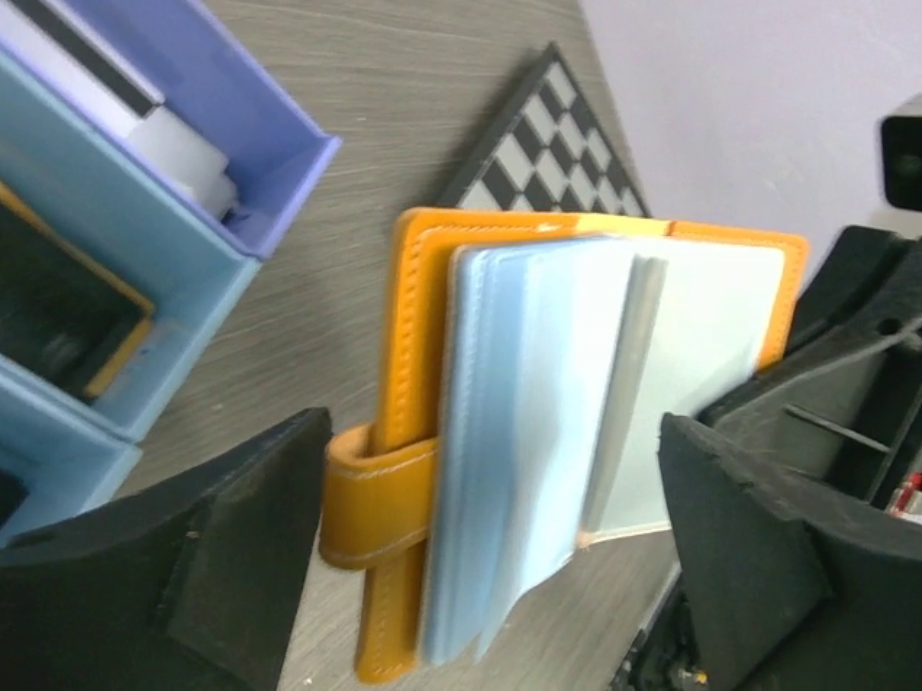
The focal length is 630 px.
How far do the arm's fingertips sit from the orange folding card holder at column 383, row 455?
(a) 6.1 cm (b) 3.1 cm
b
